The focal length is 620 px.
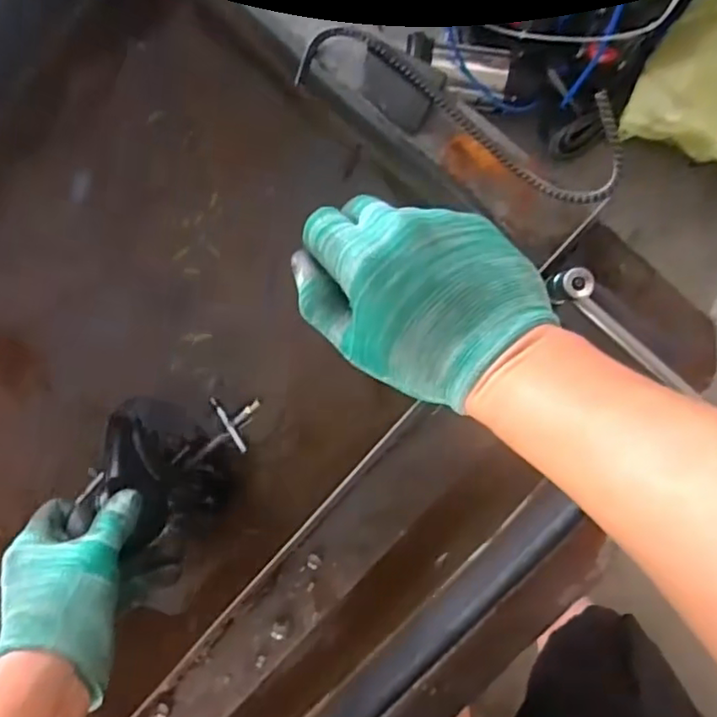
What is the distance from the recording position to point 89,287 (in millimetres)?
565

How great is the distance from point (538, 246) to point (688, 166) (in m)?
0.861

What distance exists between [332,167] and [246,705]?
513 mm

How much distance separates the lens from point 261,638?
0.407 metres

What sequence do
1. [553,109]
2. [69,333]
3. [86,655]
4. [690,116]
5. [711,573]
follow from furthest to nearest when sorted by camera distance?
[553,109] > [690,116] > [69,333] > [86,655] > [711,573]

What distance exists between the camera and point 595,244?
368 millimetres

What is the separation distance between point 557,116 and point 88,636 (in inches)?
39.98

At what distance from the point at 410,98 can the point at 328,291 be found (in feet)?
0.454

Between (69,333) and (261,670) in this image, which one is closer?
(261,670)

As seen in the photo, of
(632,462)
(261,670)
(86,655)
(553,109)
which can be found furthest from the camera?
(553,109)

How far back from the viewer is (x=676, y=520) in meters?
0.214

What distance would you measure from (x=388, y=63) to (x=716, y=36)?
2.458 feet

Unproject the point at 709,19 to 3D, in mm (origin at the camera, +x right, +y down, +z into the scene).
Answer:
(502, -483, 879)

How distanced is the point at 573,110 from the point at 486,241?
0.843 m

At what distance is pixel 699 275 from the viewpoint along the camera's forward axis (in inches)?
43.84

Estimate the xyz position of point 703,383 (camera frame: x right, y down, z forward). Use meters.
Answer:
(0.206, 0.015, 0.369)

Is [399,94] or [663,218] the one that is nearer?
[399,94]

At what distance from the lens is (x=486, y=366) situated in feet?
0.949

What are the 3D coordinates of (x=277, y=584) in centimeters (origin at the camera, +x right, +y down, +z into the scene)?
(-5.3, 14.7, 40.2)

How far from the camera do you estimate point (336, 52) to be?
0.382m

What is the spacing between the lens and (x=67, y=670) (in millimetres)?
353

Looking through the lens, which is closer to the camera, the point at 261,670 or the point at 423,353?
the point at 423,353

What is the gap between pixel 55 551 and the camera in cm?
39.0
